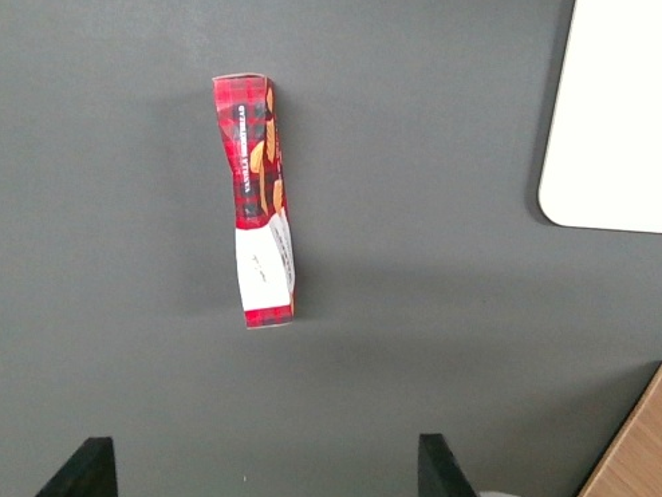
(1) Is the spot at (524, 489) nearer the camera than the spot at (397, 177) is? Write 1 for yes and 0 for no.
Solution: 0
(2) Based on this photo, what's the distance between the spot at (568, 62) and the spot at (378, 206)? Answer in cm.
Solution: 22.4
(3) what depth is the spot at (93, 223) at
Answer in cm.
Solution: 50.9
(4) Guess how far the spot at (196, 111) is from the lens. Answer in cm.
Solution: 49.6
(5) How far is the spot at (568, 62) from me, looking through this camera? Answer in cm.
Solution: 51.4
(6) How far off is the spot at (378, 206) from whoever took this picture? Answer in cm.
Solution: 53.0
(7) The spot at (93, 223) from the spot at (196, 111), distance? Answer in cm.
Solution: 15.2
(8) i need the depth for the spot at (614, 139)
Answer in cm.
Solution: 53.4
